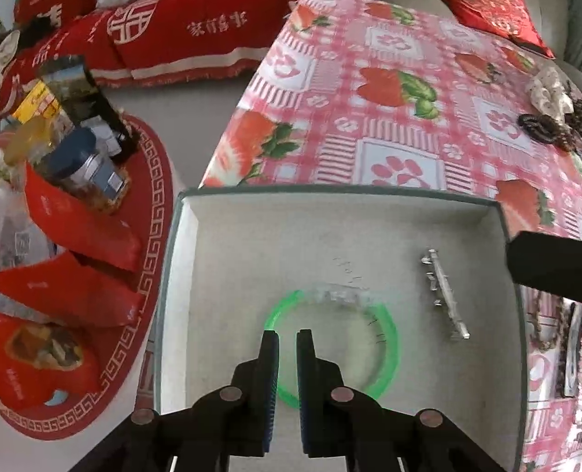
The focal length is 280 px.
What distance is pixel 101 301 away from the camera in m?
0.28

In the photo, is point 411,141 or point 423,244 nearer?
point 423,244

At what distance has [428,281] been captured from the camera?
0.17m

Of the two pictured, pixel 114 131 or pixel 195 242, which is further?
pixel 114 131

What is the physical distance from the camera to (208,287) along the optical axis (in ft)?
0.56

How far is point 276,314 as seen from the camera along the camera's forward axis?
15.9 cm

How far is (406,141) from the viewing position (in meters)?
0.22

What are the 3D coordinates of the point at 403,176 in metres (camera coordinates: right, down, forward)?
(0.086, -0.047, 0.205)

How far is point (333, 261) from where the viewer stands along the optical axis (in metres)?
0.17

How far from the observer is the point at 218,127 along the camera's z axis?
950 mm

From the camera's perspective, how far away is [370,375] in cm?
14.2

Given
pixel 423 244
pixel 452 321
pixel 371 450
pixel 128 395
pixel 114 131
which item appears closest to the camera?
pixel 371 450

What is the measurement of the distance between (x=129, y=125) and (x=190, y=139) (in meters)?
0.49

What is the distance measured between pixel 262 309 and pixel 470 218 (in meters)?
0.15

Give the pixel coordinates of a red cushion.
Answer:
(485,1)

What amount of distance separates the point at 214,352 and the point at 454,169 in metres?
0.23

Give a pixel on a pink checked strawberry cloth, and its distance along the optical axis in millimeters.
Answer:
[400, 103], 240 millimeters

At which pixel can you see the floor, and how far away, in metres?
(193, 103), 1.009 metres

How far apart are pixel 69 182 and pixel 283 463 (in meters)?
0.45

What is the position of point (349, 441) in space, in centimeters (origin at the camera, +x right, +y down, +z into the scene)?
(1.5, 5.0, 5.6)
